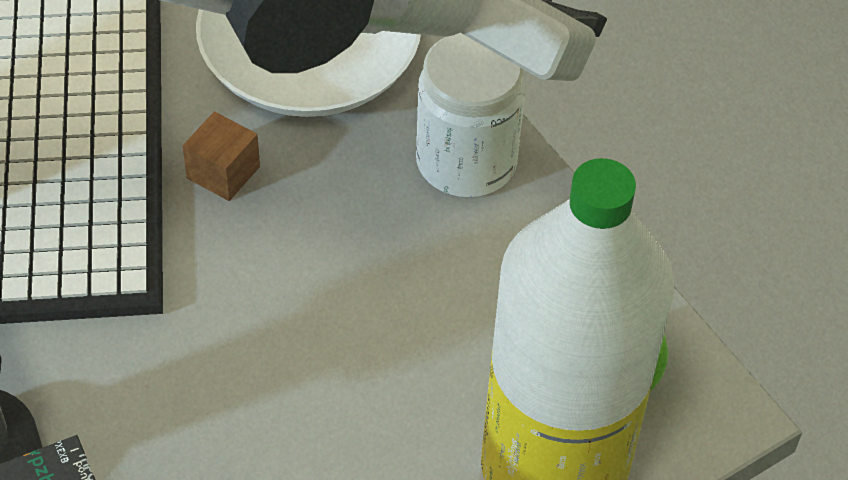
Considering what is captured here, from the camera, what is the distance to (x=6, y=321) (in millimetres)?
1142

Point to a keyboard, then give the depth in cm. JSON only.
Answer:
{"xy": [80, 159], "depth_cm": 120.5}

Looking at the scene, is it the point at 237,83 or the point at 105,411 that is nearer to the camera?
the point at 105,411

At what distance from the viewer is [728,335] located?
2129 mm

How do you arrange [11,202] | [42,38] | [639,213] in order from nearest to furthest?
1. [11,202]
2. [42,38]
3. [639,213]

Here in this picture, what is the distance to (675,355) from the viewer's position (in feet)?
3.76

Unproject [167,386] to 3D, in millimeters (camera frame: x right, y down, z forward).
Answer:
(-162, 93, 1122)

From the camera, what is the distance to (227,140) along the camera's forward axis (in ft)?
3.92

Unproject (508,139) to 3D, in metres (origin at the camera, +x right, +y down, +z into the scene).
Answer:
(0.056, -0.067, 1.175)

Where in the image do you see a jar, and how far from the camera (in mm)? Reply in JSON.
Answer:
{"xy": [468, 117], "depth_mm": 1147}

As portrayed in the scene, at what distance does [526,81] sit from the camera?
7.735 feet

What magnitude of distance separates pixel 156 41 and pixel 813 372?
1097 mm

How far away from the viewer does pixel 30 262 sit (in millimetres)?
1158

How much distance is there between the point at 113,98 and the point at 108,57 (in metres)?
0.04

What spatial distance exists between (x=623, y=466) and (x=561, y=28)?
272 mm

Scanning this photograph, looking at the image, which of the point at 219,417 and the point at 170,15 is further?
the point at 170,15

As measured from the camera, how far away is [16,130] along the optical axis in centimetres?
121.9

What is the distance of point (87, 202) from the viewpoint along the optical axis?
118.8cm

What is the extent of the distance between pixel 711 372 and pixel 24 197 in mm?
468
